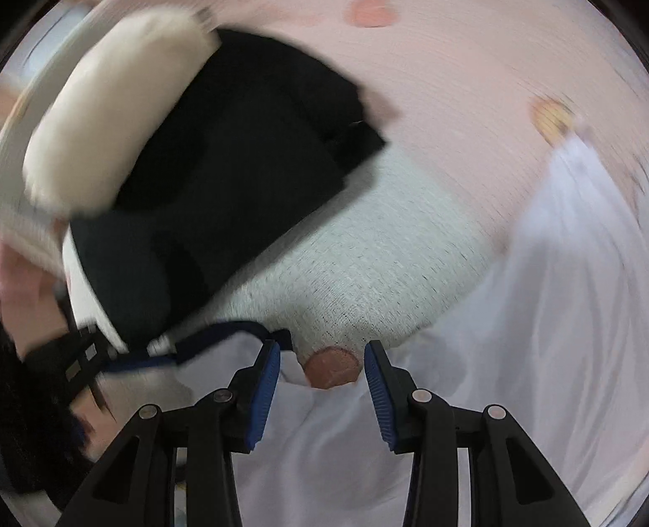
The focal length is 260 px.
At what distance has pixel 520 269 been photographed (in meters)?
0.124

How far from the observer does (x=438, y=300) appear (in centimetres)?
13.3

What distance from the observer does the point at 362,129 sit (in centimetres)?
15.9

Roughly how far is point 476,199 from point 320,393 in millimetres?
153

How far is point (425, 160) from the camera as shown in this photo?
15.3cm

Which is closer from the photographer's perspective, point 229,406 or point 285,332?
point 229,406

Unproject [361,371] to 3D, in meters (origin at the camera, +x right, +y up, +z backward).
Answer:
(0.020, -0.060, -0.134)

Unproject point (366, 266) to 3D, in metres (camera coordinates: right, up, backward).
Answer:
(0.024, -0.002, -0.147)

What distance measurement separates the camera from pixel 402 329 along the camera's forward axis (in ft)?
0.441

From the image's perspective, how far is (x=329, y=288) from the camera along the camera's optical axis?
0.486 ft

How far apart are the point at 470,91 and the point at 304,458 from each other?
302 millimetres

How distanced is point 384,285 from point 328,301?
33mm

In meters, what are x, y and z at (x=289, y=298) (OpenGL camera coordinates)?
(-0.021, -0.021, -0.151)

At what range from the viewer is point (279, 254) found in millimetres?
160

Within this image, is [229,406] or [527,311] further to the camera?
[527,311]

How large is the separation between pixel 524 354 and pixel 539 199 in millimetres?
106

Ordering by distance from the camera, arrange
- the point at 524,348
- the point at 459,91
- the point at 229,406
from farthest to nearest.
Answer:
the point at 459,91 → the point at 524,348 → the point at 229,406

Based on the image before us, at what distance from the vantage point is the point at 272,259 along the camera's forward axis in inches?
6.30

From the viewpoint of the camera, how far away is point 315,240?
0.512 feet

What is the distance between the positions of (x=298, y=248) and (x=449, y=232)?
3.63 inches

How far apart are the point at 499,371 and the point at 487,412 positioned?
0.232 feet

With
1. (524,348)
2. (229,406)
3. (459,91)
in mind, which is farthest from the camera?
(459,91)

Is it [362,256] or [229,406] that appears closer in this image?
[229,406]
